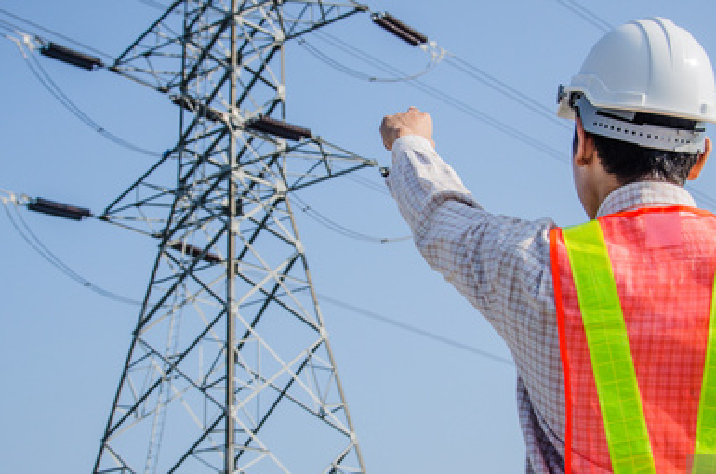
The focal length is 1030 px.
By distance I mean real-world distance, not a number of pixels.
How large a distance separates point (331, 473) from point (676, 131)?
45.5 ft

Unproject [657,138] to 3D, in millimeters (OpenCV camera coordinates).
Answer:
(611, -201, 2090)

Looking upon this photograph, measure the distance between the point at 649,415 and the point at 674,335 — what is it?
146mm

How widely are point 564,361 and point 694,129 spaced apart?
655mm

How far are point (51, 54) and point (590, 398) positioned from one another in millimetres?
17317

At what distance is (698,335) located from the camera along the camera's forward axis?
1.79 m

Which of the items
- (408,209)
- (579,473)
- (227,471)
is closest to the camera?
(579,473)

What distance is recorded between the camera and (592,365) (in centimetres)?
180

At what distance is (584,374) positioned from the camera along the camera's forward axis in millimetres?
1803

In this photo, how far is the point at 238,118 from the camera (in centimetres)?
1673

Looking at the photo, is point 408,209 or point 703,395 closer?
point 703,395

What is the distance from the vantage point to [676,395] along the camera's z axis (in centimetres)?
178

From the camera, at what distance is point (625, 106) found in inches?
83.3

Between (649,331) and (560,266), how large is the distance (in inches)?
7.6

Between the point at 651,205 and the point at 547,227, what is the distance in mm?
227

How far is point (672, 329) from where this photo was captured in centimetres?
179

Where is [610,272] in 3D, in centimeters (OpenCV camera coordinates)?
(45, 6, 183)

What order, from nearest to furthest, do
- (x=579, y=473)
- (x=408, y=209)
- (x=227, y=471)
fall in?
(x=579, y=473)
(x=408, y=209)
(x=227, y=471)

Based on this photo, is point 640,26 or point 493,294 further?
point 640,26

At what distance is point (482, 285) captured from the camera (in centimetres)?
195

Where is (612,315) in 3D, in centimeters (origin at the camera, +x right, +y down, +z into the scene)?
(45, 14, 181)

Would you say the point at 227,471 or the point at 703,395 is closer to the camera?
the point at 703,395

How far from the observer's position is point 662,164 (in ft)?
6.84
